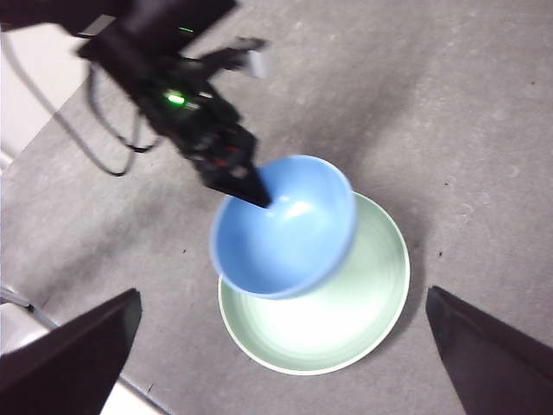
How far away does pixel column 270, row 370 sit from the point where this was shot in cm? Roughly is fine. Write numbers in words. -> Thirty-eight centimetres.
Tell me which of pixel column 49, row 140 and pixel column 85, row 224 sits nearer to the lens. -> Pixel column 85, row 224.
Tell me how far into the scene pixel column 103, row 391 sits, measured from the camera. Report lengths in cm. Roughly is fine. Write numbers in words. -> Ten centimetres.
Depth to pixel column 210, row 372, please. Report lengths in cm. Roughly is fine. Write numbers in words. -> Forty centimetres.
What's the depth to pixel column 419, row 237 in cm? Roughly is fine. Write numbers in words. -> Forty centimetres.
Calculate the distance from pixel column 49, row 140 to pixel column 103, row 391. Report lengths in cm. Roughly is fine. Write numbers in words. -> Seventy-seven centimetres.
